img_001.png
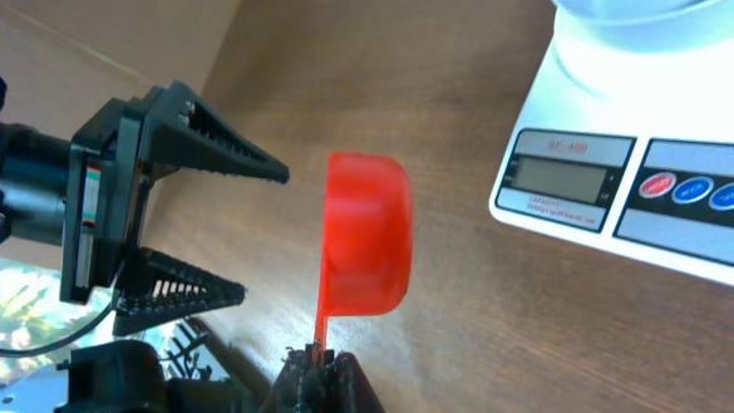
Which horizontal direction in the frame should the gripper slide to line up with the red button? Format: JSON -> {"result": "right"}
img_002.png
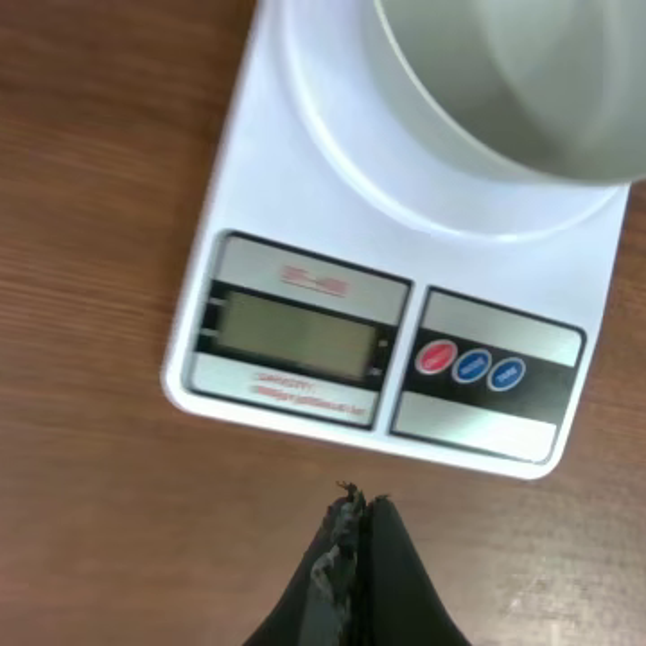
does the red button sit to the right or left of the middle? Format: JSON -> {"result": "right"}
